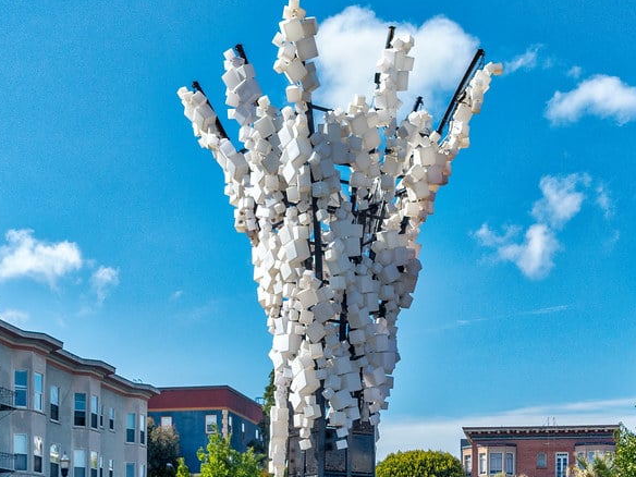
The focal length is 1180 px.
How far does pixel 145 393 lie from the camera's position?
64.0 metres

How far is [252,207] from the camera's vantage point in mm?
26679

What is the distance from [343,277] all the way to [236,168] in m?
3.69

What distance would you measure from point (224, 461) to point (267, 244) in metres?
24.7

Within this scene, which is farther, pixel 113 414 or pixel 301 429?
pixel 113 414

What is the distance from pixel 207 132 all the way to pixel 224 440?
25.7m

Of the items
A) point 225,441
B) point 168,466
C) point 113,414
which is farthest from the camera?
point 168,466

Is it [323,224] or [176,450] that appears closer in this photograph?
[323,224]

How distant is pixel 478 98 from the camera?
2738 cm

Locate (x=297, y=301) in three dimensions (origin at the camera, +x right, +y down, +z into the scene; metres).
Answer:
(-0.43, 1.32, 24.85)

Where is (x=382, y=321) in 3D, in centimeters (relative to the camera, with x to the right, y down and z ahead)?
(142, 183, 2584)

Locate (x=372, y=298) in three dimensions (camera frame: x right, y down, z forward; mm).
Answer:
(1190, 1309, 25481)

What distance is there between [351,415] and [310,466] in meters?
1.42

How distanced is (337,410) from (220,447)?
83.9ft

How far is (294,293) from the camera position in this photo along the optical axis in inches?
982

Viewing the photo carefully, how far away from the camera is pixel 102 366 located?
56.9m

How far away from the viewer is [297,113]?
2489 centimetres

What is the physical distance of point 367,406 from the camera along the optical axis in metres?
25.4

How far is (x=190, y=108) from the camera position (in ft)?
91.1

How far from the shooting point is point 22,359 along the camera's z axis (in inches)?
1921

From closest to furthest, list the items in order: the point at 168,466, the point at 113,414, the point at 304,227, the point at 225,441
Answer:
the point at 304,227, the point at 225,441, the point at 113,414, the point at 168,466

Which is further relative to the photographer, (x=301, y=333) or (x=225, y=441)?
(x=225, y=441)

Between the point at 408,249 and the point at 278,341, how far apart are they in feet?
12.2
